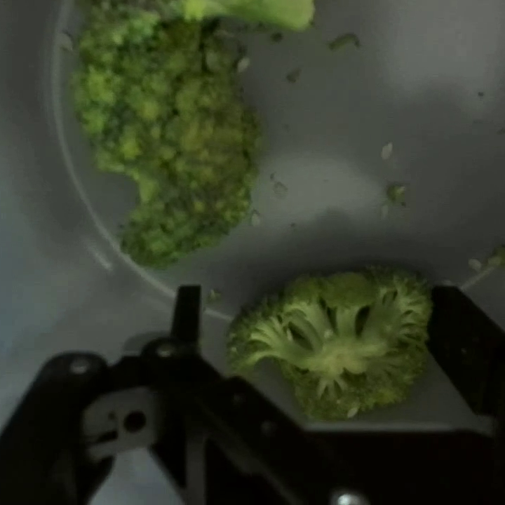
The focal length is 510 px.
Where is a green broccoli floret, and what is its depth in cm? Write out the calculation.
Pixel: (340, 344)
Opposite edges: (229, 359), (427, 334)
Size in pixels = √((427 - 229)² + (359 - 334)²) = 200 px
Physical size ≈ 6.6 cm
Distance from the camera = focal length · physical size / size in pixels = 510 · 6.6 / 200 = 16.8 cm
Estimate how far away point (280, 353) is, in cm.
17.2
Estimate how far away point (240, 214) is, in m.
0.144
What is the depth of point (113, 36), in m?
0.099
